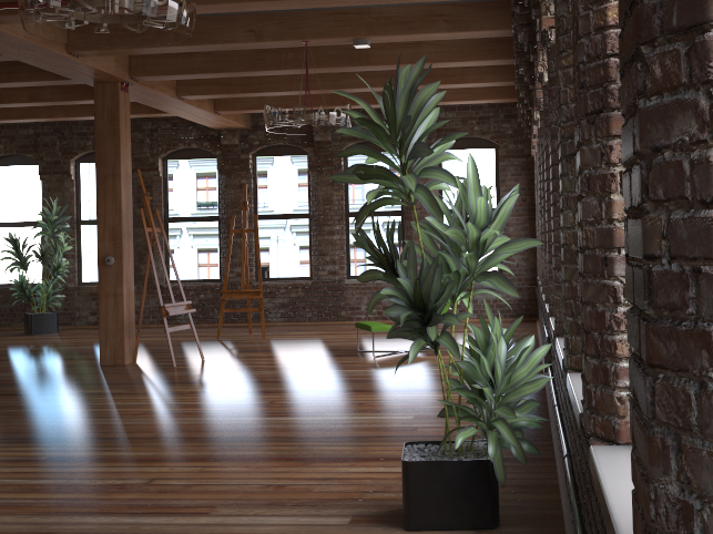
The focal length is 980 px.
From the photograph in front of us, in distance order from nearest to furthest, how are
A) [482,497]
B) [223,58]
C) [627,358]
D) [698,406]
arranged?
[698,406], [627,358], [482,497], [223,58]

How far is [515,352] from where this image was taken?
472 cm

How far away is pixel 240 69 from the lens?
10.5 metres

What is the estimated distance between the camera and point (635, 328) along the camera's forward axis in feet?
4.96

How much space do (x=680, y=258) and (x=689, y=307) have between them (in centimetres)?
7

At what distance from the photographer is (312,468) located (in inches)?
222

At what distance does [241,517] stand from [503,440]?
4.29ft

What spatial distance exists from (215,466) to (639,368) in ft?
14.9

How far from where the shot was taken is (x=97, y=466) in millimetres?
5880

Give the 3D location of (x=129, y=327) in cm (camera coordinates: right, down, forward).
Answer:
(-248, 66, 1095)

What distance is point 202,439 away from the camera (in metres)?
6.59

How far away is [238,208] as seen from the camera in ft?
51.2

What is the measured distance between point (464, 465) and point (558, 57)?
1843mm

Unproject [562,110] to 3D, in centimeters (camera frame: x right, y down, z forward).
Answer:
(90, -69, 424)

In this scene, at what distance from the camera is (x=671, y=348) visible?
1342mm

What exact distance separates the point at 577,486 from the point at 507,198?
117 cm

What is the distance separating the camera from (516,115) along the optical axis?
14.8 m

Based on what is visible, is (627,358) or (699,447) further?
(627,358)

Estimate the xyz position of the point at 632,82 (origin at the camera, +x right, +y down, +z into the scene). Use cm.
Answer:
(42, -28, 145)

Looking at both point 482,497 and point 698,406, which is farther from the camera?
point 482,497

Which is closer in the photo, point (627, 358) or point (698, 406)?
point (698, 406)

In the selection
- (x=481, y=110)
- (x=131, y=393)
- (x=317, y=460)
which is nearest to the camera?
(x=317, y=460)

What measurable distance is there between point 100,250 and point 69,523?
21.2ft
